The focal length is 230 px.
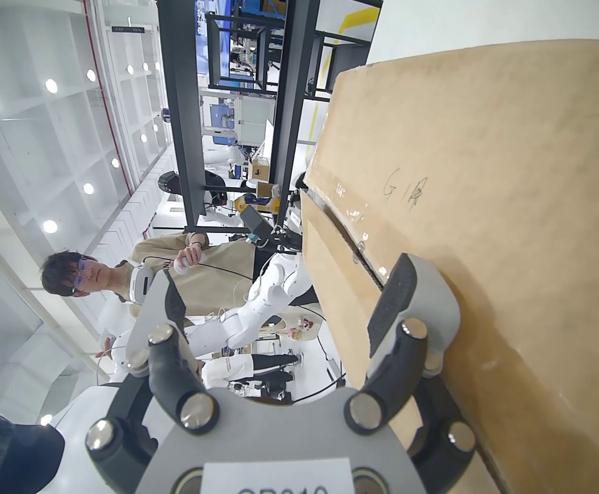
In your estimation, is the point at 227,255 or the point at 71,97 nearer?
the point at 227,255

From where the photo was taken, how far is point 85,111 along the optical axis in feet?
12.30

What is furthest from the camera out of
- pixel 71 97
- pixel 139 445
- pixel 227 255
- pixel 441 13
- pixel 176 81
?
pixel 71 97

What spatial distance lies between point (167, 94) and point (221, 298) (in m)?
0.70

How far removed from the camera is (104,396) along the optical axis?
1.368ft

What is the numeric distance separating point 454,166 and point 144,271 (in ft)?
3.44

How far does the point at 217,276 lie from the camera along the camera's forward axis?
921 millimetres

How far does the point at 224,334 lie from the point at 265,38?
1475 mm

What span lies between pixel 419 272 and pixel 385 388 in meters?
0.04

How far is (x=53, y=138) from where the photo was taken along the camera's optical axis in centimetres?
321.0

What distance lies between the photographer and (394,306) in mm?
84

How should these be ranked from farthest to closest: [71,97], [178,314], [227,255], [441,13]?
[71,97] > [227,255] > [441,13] > [178,314]

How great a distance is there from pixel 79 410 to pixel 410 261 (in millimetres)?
620

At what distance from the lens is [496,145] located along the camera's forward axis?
75mm

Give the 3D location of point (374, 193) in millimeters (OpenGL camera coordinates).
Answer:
(51, 32, -142)

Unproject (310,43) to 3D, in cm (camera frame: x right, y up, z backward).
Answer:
(4.2, 51.6, -55.2)

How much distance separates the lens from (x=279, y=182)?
846 millimetres

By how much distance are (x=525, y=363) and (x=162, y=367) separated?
0.364 ft

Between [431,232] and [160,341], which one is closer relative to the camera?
[160,341]

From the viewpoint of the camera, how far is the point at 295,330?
60.99 inches

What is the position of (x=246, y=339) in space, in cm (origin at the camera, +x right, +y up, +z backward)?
(-12.6, -25.2, -60.6)

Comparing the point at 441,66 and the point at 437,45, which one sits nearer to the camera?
the point at 441,66

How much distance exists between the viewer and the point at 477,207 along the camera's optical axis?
0.08 metres
